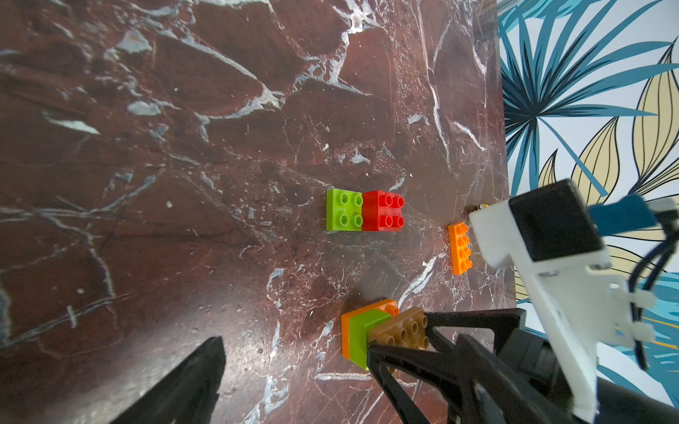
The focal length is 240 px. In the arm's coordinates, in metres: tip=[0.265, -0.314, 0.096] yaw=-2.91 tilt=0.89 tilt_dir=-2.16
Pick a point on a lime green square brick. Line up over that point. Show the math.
Lime green square brick: pixel (343, 215)
Where the gripper would land: (255, 303)
Gap right in the image ≈ 0.065 m
Gap up in the image ≈ 0.055 m
Image right, in the arm's axes = (cos(yaw), sin(yaw)) = (cos(-2.91), sin(-2.91)) = (-0.973, -0.230)
Image up, in the arm's axes = (-sin(yaw), cos(yaw)) = (0.230, -0.973)
Move = gap right × image right + gap up × image up = 0.065 × (-0.973, -0.230) + 0.055 × (0.230, -0.973) = (-0.051, -0.068) m
Goal = tip + move = (0.265, -0.314) + (-0.051, -0.068) = (0.214, -0.382) m
Distance to move = √((-0.051)² + (-0.068)²) = 0.085 m
Already lined up (within 0.02 m)? 0.085 ≥ 0.02, so no
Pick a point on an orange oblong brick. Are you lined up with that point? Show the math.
Orange oblong brick: pixel (458, 230)
Where the gripper would land: (255, 303)
Gap right in the image ≈ 0.278 m
Gap up in the image ≈ 0.044 m
Image right, in the arm's axes = (cos(yaw), sin(yaw)) = (cos(-2.91), sin(-2.91)) = (-0.973, -0.230)
Image up, in the arm's axes = (-sin(yaw), cos(yaw)) = (0.230, -0.973)
Move = gap right × image right + gap up × image up = 0.278 × (-0.973, -0.230) + 0.044 × (0.230, -0.973) = (-0.260, -0.107) m
Goal = tip + move = (0.265, -0.314) + (-0.260, -0.107) = (0.005, -0.421) m
Distance to move = √((-0.260)² + (-0.107)²) = 0.281 m
Lined up (within 0.02 m)? 0.281 ≥ 0.02, so no
